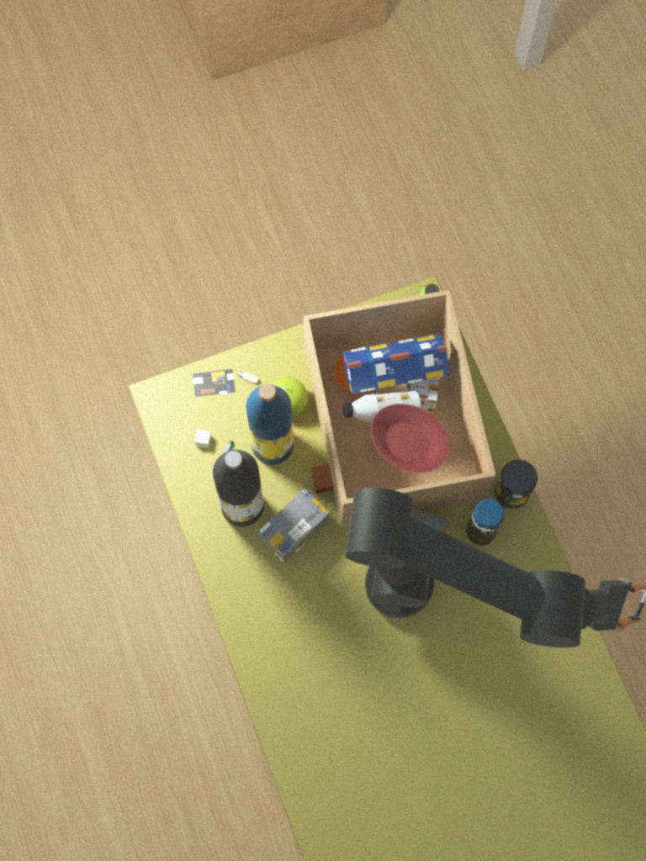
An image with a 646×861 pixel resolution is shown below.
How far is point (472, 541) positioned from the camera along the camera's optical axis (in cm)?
269.8

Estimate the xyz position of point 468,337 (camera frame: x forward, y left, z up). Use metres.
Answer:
(3.766, -0.408, 0.261)

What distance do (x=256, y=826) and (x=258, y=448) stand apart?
1.144m

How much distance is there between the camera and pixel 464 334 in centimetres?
377.0

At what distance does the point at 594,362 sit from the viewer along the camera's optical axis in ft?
12.278

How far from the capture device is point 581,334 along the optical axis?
377.1 cm

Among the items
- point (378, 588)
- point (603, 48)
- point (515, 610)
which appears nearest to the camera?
point (515, 610)

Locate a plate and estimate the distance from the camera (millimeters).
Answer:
[410,438], 2643 millimeters

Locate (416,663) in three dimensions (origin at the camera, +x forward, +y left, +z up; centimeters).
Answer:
(263.0, -18.4, -45.8)

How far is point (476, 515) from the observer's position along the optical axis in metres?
2.582

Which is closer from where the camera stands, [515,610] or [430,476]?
[515,610]

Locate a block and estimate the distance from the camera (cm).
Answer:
(203,438), 275.4 cm

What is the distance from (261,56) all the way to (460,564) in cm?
224.0

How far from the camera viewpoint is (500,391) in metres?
3.713

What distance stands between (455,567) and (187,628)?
1.372 metres

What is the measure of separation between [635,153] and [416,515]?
1.797 metres

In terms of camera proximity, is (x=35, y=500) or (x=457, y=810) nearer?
(x=457, y=810)

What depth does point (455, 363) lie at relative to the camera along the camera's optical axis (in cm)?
274.5

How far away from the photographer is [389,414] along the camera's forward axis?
265.0cm
